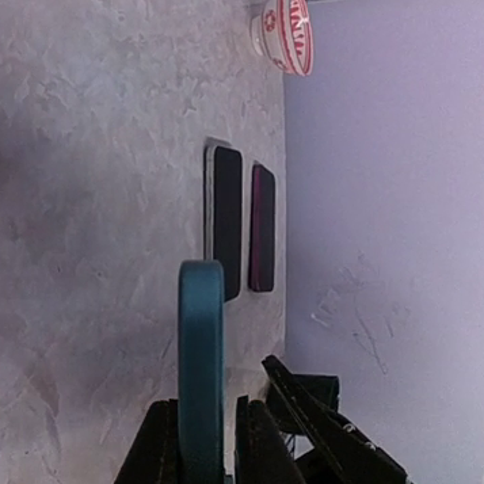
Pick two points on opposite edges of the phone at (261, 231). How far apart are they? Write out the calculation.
Actual span ≈ 14.4 cm
Endpoints: (261, 166), (261, 290)
Span in the image = 290 - 166 = 124 px
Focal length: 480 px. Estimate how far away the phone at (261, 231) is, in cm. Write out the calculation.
Depth = focal length × actual span / span in the image = 480 × 14.4 / 124 = 55.7 cm
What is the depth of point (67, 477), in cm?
23.7
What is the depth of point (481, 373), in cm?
60.4
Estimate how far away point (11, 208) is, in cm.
22.0
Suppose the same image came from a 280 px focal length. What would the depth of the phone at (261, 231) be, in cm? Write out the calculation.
Depth = focal length × actual span / span in the image = 280 × 14.4 / 124 = 32.5 cm
